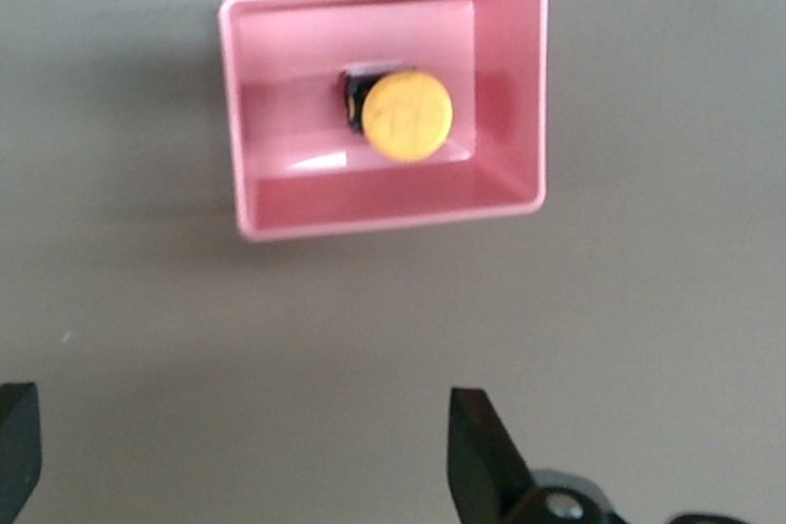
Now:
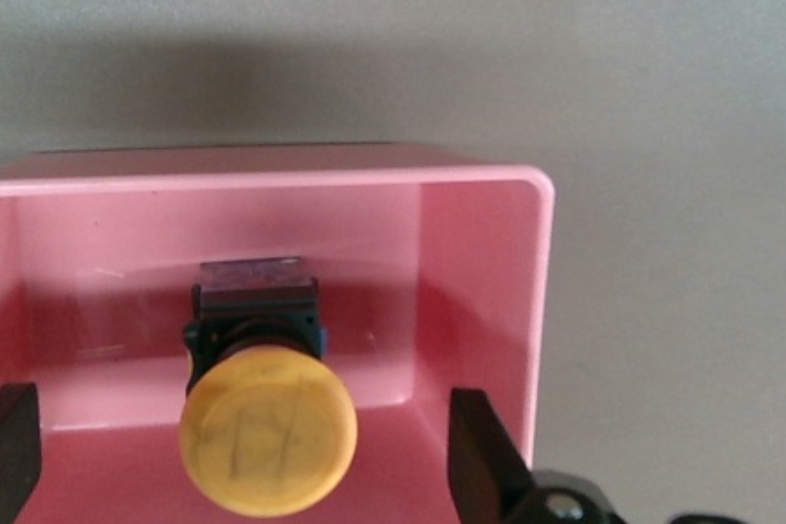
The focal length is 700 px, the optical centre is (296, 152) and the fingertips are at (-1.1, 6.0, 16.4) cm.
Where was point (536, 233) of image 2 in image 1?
[539, 18]
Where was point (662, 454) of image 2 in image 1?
[641, 188]
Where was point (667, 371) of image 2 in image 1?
[639, 136]
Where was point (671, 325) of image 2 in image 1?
[640, 107]
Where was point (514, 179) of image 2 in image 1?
out of view
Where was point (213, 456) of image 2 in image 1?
[381, 125]
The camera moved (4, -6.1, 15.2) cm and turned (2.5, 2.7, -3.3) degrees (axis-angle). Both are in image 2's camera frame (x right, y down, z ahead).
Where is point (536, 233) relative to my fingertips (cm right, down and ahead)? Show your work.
Match in image 1: (539, 18)
Lens distortion: small
Corrected for the turn = (539, 18) rotated by (-2.5, -2.7, 3.3) degrees = (507, 64)
Shift in y = 64 − 233 = -169 px
Pixels from centre = 64 − 152 = -88 px
Depth = (focal length × move down − pixels from centre × move ahead) / shift = (700 × (-6.1) − (-88) × 15.2) / (-169) = (-4270 − (-1337.6)) / (-169) = -2932.4 / (-169) = 17.4 cm
Right of the camera = (x − centre x) × depth / focal length = (536 − 296) × 17.4 / 700 = 6.0 cm
Down from the camera = (y − centre y) × depth / focal length = (233 − 152) × 17.4 / 700 = 2.0 cm
Offset = (right, down, depth) − fingertips = (6.0, 2.0, 17.4) − (-1.1, 6.0, 16.4) = (7.1, -4.0, 1.0) cm
Is that point where the fingertips would close? no
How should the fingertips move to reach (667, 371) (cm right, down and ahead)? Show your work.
Match in image 1: (639, 136)
Lens distortion: small
Corrected for the turn = (639, 136) rotated by (-2.5, -2.7, 3.3) degrees = (599, 185)
Shift in y = 185 − 371 = -186 px
Pixels from centre = 185 − 152 = 33 px
Depth = (focal length × move down − pixels from centre × move ahead) / shift = (700 × (-6.1) − 33 × 15.2) / (-186) = (-4270 − 501.6) / (-186) = -4771.6 / (-186) = 25.7 cm
Right of the camera ≈ 13.8 cm
Down from the camera ≈ 8.1 cm
Offset = (right, down, depth) − fingertips = (13.8, 8.1, 25.7) − (-1.1, 6.0, 16.4) = (14.9, 2.1, 9.3) cm
Is that point where the fingertips would close? no
